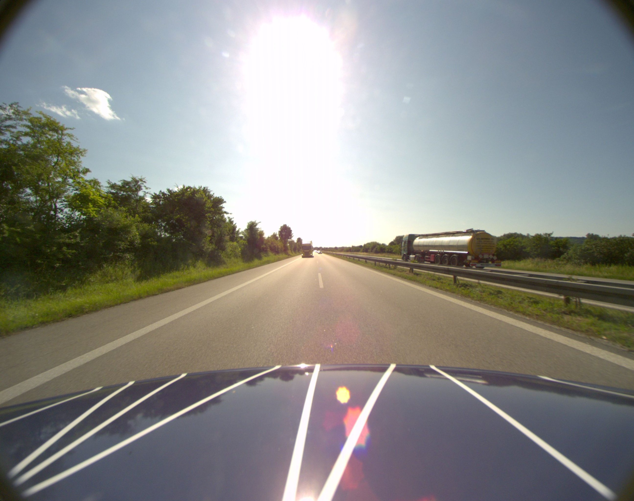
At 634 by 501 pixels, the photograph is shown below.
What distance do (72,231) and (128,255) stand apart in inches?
131

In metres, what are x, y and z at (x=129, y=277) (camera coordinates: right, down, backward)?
(-9.88, 1.29, -11.65)

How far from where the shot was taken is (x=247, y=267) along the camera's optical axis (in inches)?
846

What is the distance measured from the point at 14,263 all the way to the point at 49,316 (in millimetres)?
4447

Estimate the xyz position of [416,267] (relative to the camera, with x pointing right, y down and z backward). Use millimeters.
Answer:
(5181, 791, -11790)

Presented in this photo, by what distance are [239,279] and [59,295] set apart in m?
7.23

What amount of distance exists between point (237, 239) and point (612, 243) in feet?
143

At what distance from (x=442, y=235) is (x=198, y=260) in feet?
77.6

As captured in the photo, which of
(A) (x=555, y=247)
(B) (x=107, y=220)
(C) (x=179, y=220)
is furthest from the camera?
(A) (x=555, y=247)

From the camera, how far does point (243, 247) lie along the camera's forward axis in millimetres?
35362

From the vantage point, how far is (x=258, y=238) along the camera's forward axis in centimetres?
3779

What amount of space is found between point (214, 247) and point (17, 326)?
21.1 m

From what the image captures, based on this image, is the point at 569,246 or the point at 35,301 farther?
the point at 569,246

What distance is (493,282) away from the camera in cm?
659

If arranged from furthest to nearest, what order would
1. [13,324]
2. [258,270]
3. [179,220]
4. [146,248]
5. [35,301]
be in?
[179,220]
[258,270]
[146,248]
[35,301]
[13,324]

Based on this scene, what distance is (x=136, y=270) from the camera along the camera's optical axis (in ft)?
40.2

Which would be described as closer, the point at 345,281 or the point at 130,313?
the point at 130,313

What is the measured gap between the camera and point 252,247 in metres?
37.2

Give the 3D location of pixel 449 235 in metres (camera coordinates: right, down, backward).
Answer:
(12.87, -1.71, -21.84)

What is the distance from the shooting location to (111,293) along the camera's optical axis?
29.9ft

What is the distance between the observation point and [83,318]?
19.5 ft

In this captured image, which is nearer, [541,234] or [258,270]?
[258,270]

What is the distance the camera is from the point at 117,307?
7.08m
